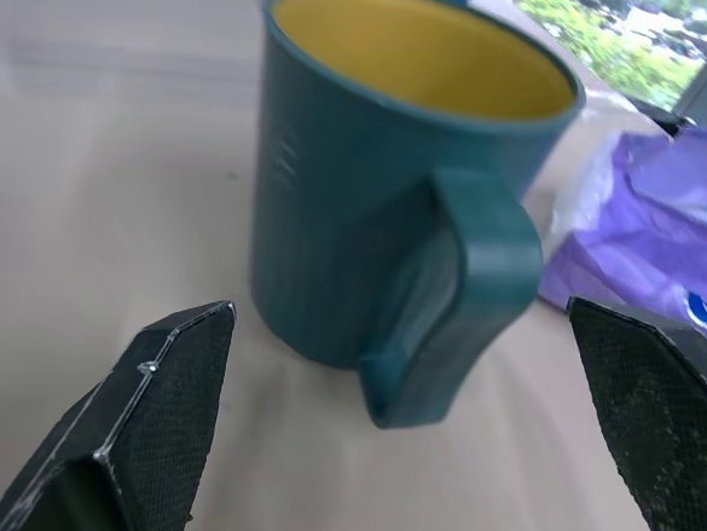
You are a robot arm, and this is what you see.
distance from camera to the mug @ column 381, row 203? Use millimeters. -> Depth: 102 mm.
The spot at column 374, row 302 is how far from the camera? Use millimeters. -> 120 mm, roughly.
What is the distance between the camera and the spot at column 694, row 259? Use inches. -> Around 7.1 in.
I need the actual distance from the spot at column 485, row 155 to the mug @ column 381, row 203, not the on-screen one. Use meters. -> Around 0.023 m, point to point.
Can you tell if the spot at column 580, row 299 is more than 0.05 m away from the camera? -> Yes
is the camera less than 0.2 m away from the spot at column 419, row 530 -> Yes
